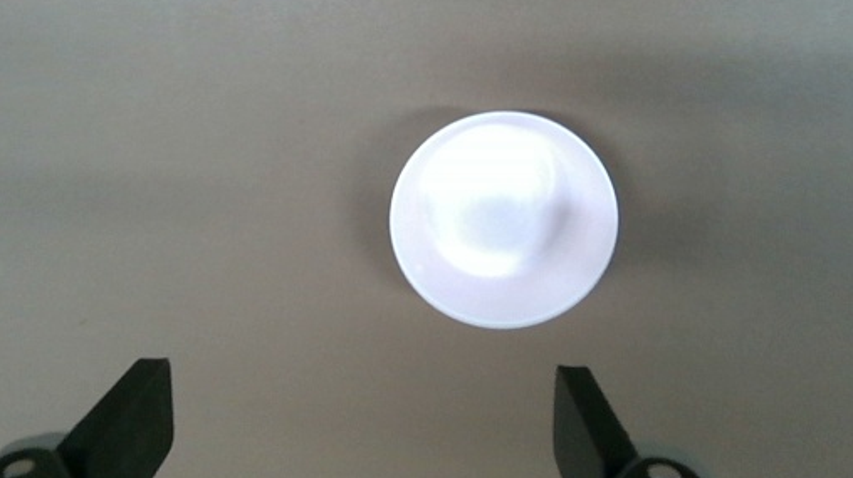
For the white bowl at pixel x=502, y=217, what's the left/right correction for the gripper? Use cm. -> right 6.7 cm
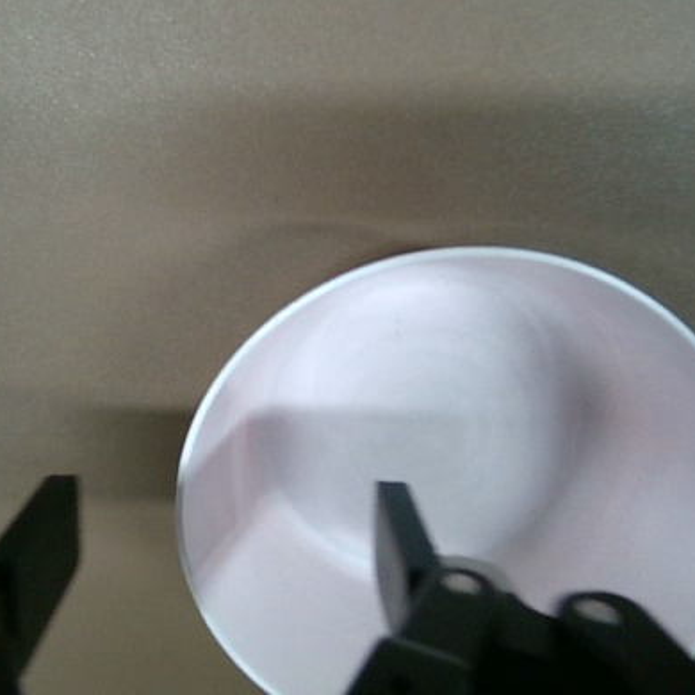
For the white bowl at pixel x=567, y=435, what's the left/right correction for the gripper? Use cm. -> right 8.7 cm
